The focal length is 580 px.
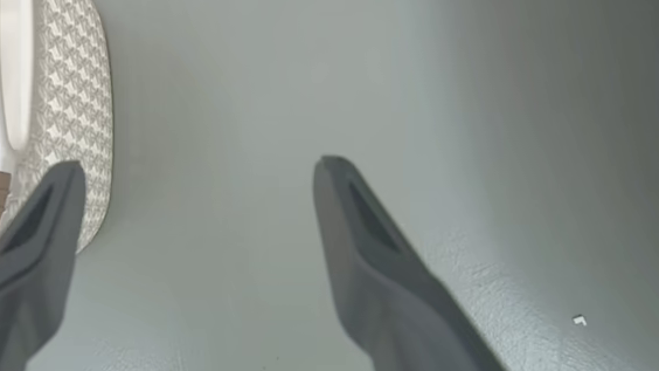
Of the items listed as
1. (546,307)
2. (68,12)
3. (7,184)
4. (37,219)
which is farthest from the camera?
(546,307)

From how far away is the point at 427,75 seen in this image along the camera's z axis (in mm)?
335

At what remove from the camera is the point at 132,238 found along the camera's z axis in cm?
33.3

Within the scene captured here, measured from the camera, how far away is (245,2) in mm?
347

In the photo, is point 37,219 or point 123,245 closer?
point 37,219

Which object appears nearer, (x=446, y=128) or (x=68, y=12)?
(x=68, y=12)

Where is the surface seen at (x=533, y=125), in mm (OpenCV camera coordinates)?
(100, -31, 329)

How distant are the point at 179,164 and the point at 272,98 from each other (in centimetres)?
6.7

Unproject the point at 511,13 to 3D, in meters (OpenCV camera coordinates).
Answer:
(0.093, -0.091, 0.337)

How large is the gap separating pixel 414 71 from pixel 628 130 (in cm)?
10.3

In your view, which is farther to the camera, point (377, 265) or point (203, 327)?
point (203, 327)

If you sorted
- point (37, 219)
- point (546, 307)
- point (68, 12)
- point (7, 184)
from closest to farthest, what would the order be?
point (37, 219), point (7, 184), point (68, 12), point (546, 307)

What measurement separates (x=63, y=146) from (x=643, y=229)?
275 mm

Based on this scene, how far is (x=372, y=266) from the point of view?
0.09 metres

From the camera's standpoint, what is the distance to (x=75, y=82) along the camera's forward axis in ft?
0.84

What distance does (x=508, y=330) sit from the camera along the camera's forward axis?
318 millimetres

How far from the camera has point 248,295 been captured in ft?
1.07

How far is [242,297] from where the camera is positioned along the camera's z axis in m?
0.33

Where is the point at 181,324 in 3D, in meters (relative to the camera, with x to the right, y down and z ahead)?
(-0.082, 0.080, 0.325)

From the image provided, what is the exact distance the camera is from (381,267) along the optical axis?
0.293 ft

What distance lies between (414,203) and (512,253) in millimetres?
51

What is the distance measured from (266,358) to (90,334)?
10.6cm

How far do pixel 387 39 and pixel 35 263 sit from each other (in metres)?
0.29
